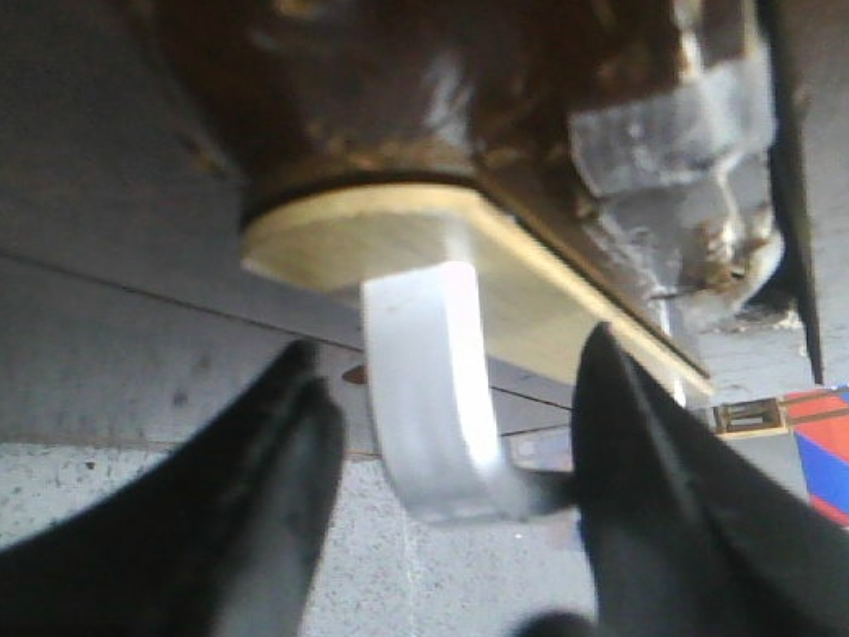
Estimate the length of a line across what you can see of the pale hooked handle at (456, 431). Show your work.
Actual size ≈ 3.2 cm
Opposite edges: (388, 277), (497, 521)
Size in the image = √((497 − 388)² + (521 − 277)²) = 267 px
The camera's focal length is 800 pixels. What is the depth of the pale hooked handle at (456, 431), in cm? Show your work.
Distance from the camera = focal length × actual size / size in the image = 800 × 3.2 / 267 = 9.6 cm
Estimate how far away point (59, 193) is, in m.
0.078
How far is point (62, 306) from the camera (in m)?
0.107
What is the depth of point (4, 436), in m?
0.184
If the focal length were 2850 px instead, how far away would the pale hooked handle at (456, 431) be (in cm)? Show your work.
Distance from the camera = focal length × actual size / size in the image = 2850 × 3.2 / 267 = 34.2 cm
